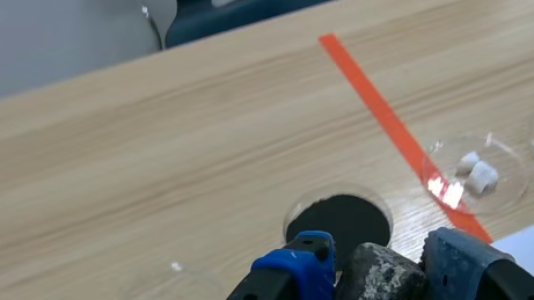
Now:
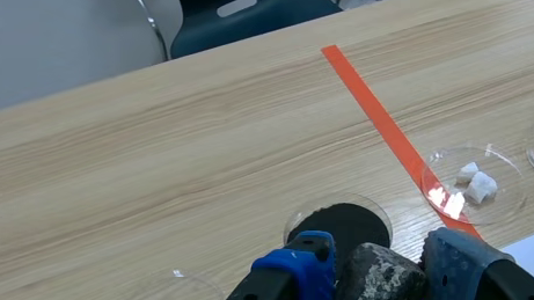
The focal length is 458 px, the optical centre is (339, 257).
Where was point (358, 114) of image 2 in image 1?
[357, 103]
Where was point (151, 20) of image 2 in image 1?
[144, 10]
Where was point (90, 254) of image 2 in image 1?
[87, 247]
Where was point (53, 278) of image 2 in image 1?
[50, 272]
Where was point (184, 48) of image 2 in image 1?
[179, 37]
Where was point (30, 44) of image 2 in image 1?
[21, 35]
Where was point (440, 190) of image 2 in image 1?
[439, 180]
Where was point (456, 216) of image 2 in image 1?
[457, 205]
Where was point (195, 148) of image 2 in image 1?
[191, 140]
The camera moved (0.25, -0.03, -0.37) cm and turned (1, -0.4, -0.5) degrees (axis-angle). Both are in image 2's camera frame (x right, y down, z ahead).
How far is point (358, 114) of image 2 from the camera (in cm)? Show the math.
Match in image 1: (357, 103)
Lens distortion: small
Corrected for the turn = (357, 103) rotated by (-1, 0.4, 0.5) degrees = (361, 112)
Parallax in x = 361 - 358 = 3 px, too small to triangulate
Estimated depth ≈ 46.7 cm
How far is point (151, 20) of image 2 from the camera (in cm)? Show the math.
Match in image 1: (144, 10)
Lens distortion: small
Corrected for the turn = (144, 10) rotated by (-1, 0.4, 0.5) degrees = (152, 19)
Parallax in x = 152 - 151 = 1 px, too small to triangulate
Estimated depth ≈ 90.4 cm
